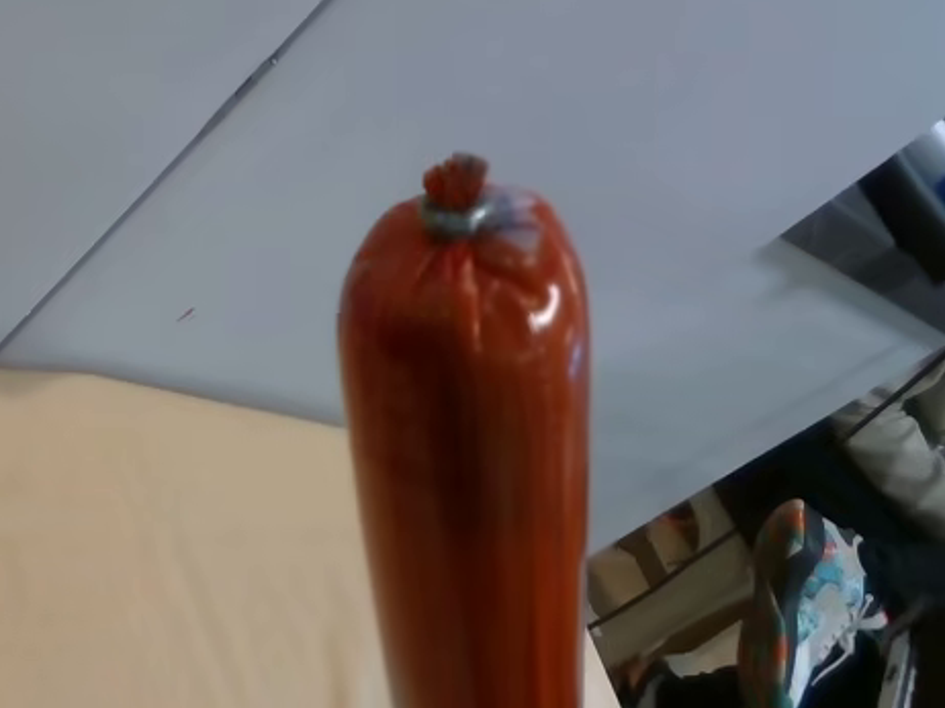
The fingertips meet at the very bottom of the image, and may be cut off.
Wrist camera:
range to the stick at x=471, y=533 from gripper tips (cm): 2.7
